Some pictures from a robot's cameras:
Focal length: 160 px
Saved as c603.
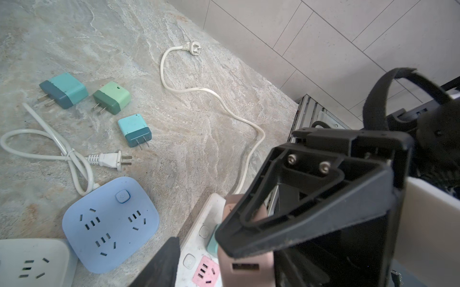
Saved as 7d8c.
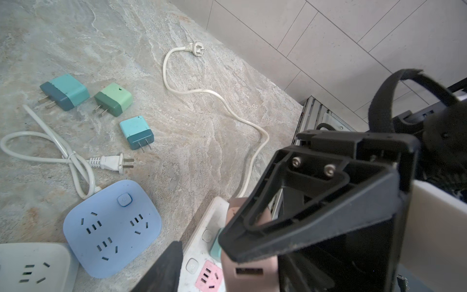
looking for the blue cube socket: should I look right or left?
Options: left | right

left

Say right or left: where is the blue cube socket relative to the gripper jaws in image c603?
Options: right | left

left

